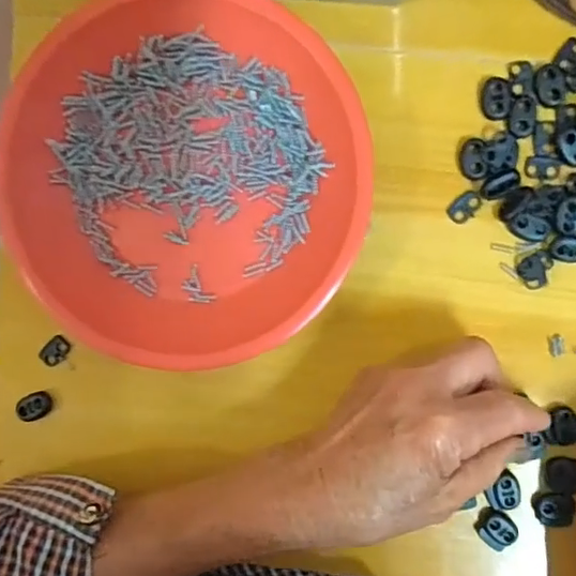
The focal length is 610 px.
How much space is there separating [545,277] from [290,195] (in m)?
0.14

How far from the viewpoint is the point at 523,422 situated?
282 mm

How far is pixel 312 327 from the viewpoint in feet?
1.12

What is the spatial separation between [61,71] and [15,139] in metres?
0.04

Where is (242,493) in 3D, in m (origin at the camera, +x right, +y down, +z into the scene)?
(-0.022, 0.099, 0.287)

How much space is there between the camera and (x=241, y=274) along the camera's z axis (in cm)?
34.2

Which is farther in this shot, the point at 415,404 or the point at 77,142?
the point at 77,142

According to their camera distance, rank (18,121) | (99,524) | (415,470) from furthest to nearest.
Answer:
(18,121)
(99,524)
(415,470)

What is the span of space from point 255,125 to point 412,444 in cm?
18.8

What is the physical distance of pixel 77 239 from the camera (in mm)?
341

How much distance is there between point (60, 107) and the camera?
33.6 centimetres

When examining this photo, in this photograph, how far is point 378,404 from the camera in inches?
10.81

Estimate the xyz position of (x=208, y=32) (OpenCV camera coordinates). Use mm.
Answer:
(-42, -134, 329)

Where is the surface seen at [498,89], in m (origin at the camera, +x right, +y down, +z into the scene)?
(0.111, -0.104, 0.328)

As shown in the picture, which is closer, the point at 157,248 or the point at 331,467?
the point at 331,467

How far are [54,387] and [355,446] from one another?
184 millimetres

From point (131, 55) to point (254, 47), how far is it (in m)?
0.07

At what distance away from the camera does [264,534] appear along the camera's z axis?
0.906 feet

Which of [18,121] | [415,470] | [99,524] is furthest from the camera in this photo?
[18,121]

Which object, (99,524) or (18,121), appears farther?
(18,121)

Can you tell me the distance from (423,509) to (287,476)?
0.211ft

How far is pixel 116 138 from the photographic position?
33.9 cm

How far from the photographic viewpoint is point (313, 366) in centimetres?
34.3
